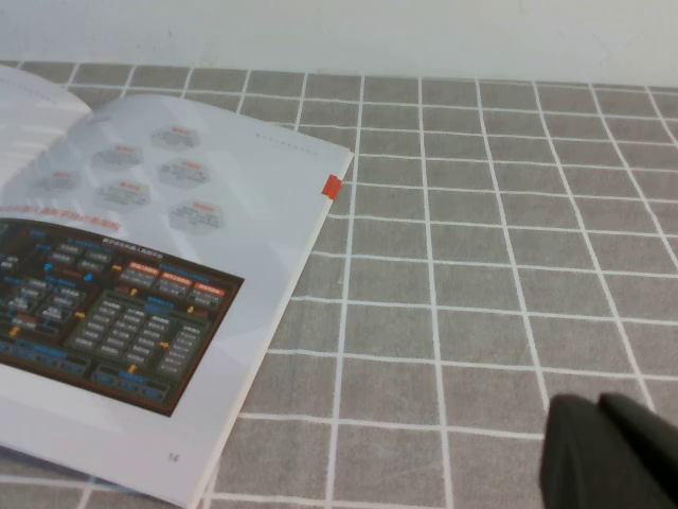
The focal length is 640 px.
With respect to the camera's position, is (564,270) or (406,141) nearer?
(564,270)

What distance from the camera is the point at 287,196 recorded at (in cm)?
41.2

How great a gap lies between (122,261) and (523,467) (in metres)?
0.225

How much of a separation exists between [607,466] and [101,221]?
0.349 meters

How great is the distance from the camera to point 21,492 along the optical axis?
0.255 metres

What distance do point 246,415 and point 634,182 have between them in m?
0.312

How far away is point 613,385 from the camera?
30.6cm

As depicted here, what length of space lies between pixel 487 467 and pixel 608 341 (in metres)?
0.104

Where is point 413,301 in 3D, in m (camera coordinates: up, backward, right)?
(-0.018, -0.344, 0.041)

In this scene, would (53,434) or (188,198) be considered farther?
(188,198)

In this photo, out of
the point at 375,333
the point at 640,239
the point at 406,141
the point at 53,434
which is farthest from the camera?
the point at 406,141

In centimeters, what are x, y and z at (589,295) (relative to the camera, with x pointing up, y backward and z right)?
(-1.4, -35.3, 13.8)

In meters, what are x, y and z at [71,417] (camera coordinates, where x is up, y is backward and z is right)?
(-0.064, -0.280, -0.114)

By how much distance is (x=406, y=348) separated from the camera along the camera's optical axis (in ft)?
1.042

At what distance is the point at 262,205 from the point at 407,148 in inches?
4.94

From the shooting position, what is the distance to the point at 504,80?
0.552m

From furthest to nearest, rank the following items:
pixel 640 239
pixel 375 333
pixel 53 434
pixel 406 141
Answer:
pixel 406 141 > pixel 640 239 > pixel 375 333 > pixel 53 434

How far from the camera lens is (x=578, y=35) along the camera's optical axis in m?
0.521

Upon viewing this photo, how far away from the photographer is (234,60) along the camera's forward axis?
550mm

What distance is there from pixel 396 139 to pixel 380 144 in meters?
0.015

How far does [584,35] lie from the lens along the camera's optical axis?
52.1 cm

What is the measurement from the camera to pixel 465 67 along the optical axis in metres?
0.544

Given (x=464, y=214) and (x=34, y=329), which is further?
(x=464, y=214)
